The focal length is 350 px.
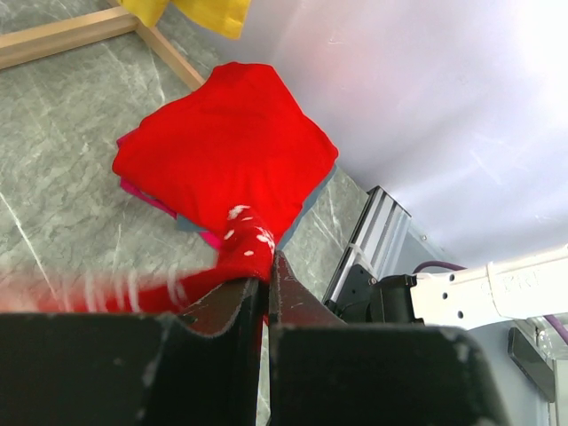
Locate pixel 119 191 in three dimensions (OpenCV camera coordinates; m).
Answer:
(-0.189, -0.028, 0.399)

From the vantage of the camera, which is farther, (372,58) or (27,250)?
(372,58)

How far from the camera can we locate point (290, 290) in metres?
0.097

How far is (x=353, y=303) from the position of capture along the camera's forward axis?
0.492m

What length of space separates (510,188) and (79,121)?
64.0cm

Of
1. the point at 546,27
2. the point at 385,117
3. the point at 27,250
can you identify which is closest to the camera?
the point at 27,250

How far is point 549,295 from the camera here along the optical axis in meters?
0.277

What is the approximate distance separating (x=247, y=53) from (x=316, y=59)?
0.414 ft

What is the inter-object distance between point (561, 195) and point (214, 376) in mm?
664

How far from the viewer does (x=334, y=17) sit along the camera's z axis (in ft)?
1.650

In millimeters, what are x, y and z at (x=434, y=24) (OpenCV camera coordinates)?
(202, -254, 457)

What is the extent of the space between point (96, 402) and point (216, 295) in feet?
0.213

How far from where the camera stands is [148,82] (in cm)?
48.1

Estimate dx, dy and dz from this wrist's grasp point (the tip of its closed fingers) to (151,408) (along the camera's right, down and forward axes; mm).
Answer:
(-6, 0, -118)

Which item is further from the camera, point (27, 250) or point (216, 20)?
point (216, 20)

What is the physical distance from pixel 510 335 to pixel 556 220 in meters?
0.275

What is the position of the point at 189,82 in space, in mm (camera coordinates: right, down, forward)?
(-137, -196, 510)

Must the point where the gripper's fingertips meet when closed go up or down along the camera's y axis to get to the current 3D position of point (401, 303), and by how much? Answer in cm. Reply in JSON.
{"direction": "down", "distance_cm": 7.8}

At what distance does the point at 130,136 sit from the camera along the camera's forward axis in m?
0.388

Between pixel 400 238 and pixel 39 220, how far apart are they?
1.807 feet

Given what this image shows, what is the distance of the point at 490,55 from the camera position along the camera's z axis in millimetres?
454

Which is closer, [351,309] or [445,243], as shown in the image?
[351,309]

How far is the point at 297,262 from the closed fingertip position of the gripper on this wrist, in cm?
35.2

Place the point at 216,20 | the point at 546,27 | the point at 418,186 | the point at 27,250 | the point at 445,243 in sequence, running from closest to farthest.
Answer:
the point at 27,250
the point at 216,20
the point at 546,27
the point at 418,186
the point at 445,243

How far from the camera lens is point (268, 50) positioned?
57.8cm

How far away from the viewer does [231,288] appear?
0.099 metres

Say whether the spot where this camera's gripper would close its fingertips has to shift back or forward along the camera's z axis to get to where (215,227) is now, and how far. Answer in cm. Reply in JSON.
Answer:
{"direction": "forward", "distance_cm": 24.7}
